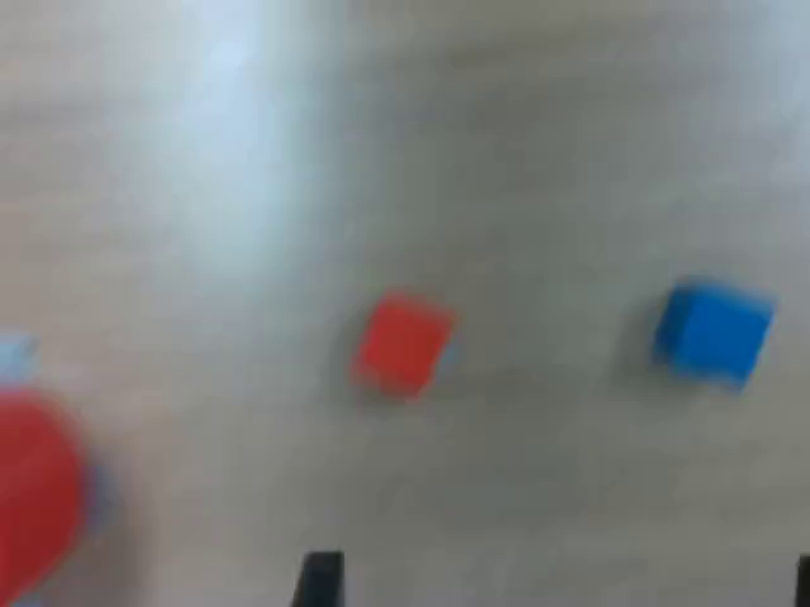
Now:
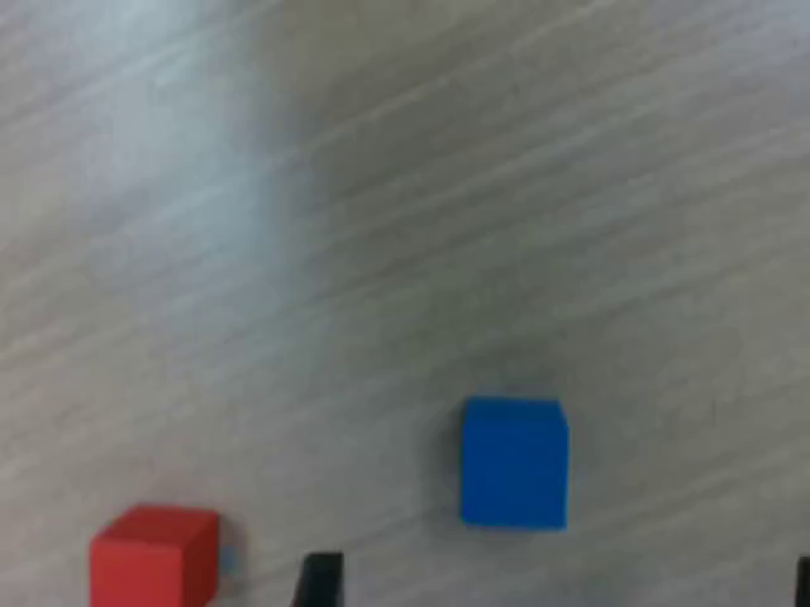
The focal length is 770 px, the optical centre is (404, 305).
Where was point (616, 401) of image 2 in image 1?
[786, 314]
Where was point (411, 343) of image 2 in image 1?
[648, 230]
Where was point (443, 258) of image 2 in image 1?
[693, 173]
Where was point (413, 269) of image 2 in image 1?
[668, 175]
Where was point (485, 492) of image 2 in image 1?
[703, 337]
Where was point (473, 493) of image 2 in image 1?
[694, 336]
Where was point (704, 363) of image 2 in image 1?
out of view
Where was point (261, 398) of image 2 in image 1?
[518, 240]
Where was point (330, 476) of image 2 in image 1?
[552, 314]
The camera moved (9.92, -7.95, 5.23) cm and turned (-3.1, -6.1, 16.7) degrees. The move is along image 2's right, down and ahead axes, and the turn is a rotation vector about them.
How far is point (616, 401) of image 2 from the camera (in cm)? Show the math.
Same point in image 1: (786, 314)
Lens distortion: small
Without the rotation = (786, 314) rotated by (3.1, 6.1, -16.7) degrees = (874, 142)
Disparity in y = 142 - 401 = -259 px
Pixels from centre = 142 - 305 = -163 px
Depth = (focal length · move down - pixels from centre · move ahead) / disparity = (770 · (-7.95) - (-163) · 5.23) / (-259) = (-6121.5 - (-852.49)) / (-259) = -5269.01 / (-259) = 20.3 cm
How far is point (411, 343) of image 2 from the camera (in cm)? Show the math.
Same point in image 1: (648, 230)
Lens distortion: small
Without the rotation = (648, 230) rotated by (3.1, 6.1, -16.7) degrees = (703, 102)
Disparity in x = 703 - 411 = 292 px
Pixels from centre = 703 - 404 = 299 px
Depth = (focal length · move right - pixels from centre · move ahead) / disparity = (770 · 9.92 - 299 · 5.23) / 292 = (7638.4 - 1563.77) / 292 = 6074.63 / 292 = 20.8 cm
